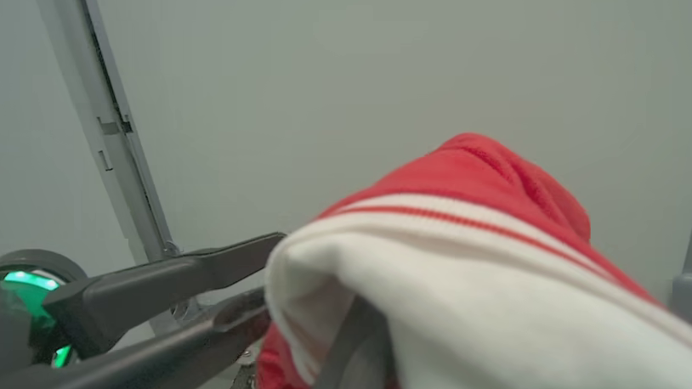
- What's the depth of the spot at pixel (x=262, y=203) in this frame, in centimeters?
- Around 80.2 cm
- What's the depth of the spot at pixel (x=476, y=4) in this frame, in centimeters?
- Around 54.9 cm
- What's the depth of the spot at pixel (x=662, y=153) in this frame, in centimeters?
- Around 52.6 cm
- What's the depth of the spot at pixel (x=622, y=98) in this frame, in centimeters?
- Around 52.4 cm
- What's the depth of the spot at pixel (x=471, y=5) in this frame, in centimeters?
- Around 55.2 cm
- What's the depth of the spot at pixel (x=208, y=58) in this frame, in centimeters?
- Around 72.3 cm
